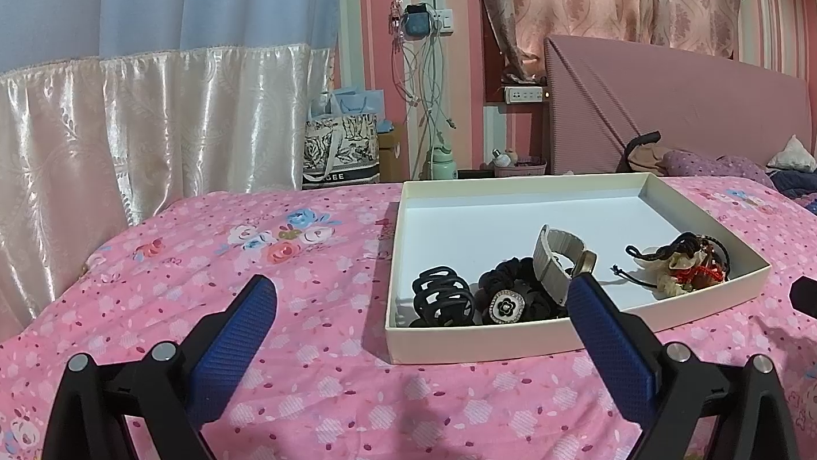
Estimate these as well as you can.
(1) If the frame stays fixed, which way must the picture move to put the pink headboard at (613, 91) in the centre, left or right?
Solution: left
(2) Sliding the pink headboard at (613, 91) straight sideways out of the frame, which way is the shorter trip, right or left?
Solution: right
